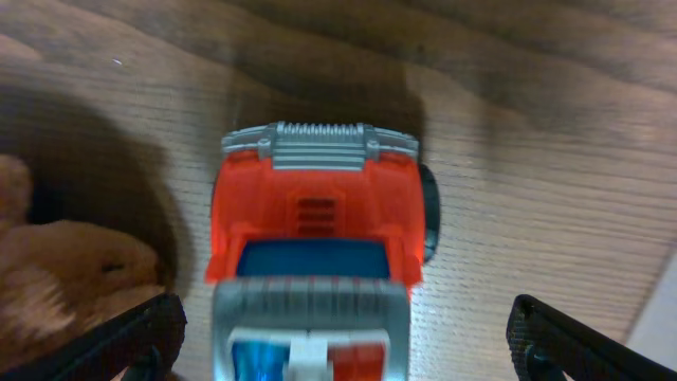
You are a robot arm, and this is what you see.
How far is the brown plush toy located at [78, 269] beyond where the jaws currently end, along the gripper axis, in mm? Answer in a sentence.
Moving straight along its axis, the tool tip reaches the level of the brown plush toy located at [78, 269] after 8 millimetres.
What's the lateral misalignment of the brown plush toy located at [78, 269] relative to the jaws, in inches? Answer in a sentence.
The lateral move that lines the hand up with the brown plush toy located at [78, 269] is 3.0 inches to the left.
